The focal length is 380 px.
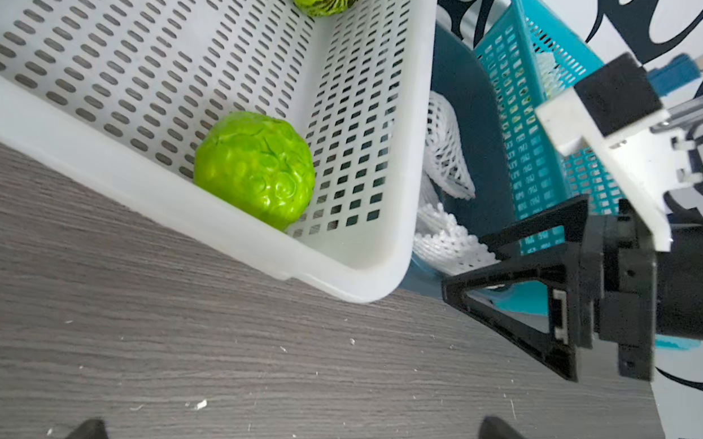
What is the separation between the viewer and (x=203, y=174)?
193 millimetres

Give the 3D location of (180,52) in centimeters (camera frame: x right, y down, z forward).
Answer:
(-12.1, -11.1, 25.2)

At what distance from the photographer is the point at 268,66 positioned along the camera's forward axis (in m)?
0.305

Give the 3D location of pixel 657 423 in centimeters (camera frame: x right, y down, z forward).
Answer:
(42.1, 27.2, 61.6)

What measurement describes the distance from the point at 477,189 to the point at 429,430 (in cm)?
20.9

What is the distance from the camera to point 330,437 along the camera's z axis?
0.250m

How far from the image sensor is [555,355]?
0.217 meters

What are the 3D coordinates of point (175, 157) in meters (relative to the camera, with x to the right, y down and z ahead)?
(-0.113, -0.038, 0.227)

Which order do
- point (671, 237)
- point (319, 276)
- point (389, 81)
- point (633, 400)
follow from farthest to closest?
point (633, 400), point (389, 81), point (671, 237), point (319, 276)

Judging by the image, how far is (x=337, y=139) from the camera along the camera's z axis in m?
0.263

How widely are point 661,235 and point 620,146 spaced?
4.2 cm

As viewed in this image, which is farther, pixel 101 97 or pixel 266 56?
pixel 266 56

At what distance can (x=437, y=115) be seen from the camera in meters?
0.341

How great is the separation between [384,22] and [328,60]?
53 millimetres

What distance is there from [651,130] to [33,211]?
1.023 feet

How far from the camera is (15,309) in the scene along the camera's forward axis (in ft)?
0.499

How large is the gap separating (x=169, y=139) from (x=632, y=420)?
0.653 m

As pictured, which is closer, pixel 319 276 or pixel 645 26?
pixel 319 276

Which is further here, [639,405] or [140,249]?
[639,405]

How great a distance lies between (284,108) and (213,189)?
0.438 ft

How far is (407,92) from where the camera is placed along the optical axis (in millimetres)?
245

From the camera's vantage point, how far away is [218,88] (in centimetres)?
26.5

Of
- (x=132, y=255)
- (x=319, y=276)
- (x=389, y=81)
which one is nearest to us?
(x=319, y=276)
